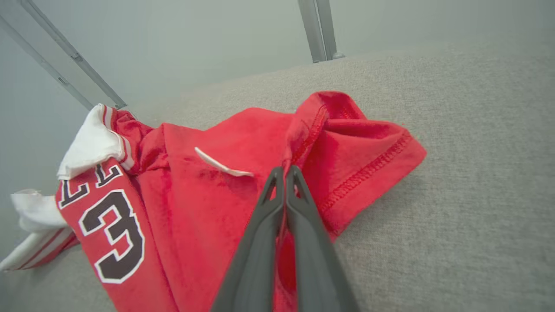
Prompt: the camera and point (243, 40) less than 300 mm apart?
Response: No.

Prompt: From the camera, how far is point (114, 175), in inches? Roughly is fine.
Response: Approx. 8 in.

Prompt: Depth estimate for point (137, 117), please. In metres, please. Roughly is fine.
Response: Approx. 0.42 m.

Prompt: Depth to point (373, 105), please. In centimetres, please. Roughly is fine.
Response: Approx. 20 cm.

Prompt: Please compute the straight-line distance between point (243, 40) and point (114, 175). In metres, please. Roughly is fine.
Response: Approx. 0.57 m.

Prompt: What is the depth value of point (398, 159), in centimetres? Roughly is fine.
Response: Approx. 12 cm.

